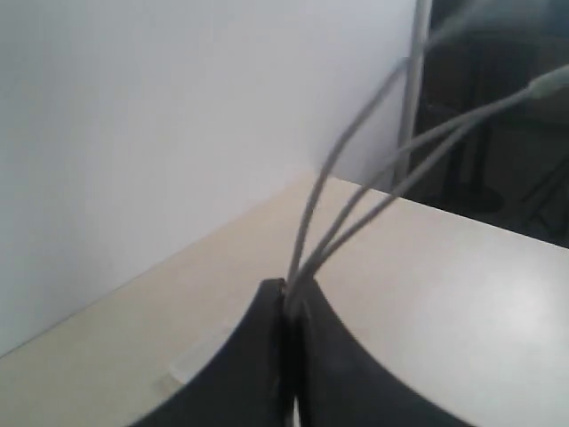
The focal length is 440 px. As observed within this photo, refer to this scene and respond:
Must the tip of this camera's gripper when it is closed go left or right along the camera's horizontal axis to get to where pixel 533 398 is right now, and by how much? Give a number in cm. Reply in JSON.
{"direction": "right", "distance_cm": 27.5}

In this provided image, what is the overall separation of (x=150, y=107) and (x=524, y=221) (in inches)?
87.81

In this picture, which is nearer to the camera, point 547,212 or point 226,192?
point 226,192

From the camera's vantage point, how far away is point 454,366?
524mm

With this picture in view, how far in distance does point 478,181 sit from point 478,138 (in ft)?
0.826

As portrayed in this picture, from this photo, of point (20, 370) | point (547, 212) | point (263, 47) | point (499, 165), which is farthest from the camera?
point (499, 165)

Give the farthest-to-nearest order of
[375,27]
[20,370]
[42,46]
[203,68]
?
1. [375,27]
2. [203,68]
3. [20,370]
4. [42,46]

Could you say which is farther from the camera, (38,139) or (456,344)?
(456,344)

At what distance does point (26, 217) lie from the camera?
19.70 inches

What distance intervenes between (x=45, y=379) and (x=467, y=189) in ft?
8.183

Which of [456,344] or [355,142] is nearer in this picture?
[456,344]

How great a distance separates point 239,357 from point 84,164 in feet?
1.714

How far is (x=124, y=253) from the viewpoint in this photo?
630mm

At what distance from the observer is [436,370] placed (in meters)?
0.518

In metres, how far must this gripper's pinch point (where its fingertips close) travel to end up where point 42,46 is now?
0.464

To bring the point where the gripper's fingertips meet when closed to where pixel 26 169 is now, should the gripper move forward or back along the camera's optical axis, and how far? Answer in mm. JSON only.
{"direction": "forward", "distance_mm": 365}

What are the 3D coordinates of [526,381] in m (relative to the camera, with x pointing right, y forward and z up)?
(0.280, 0.508, -0.215)

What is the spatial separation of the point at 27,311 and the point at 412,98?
121.9 cm

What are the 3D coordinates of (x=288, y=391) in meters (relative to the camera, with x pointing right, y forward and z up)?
(0.001, 0.109, -0.049)

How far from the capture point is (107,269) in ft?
2.011

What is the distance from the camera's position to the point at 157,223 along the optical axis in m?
0.667

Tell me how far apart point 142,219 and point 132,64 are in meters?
0.218

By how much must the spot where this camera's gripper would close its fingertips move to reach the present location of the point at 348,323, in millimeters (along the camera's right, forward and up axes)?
(85, 462, -140)

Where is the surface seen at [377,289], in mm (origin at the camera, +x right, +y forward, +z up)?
(139, 646, -142)

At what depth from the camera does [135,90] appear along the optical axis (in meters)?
0.569

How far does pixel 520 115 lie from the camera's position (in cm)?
283.3

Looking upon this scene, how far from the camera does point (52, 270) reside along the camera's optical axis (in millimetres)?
546
